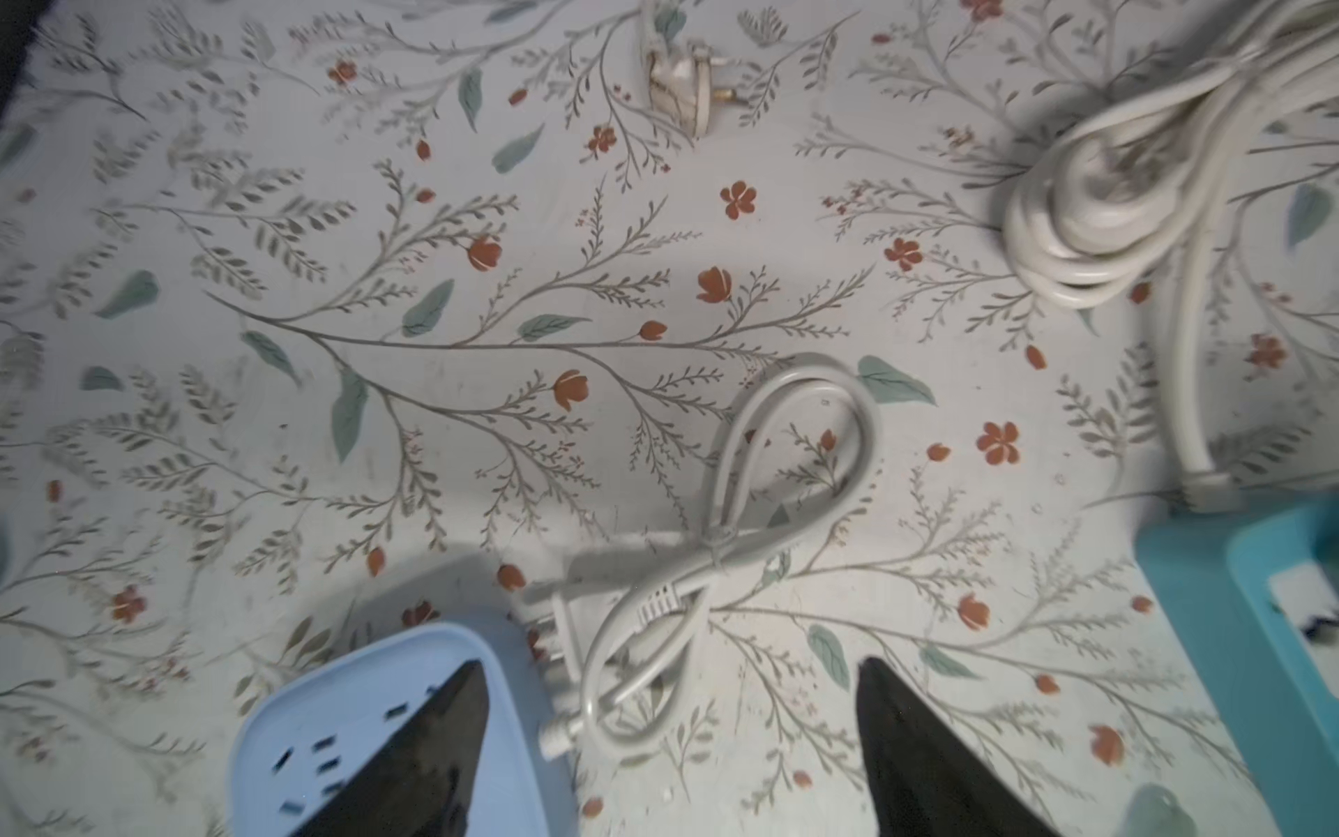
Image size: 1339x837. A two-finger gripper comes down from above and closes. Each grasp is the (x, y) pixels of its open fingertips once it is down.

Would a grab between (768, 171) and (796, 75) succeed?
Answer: No

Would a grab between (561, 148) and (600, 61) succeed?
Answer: No

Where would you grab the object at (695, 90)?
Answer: [[685, 166], [715, 71]]

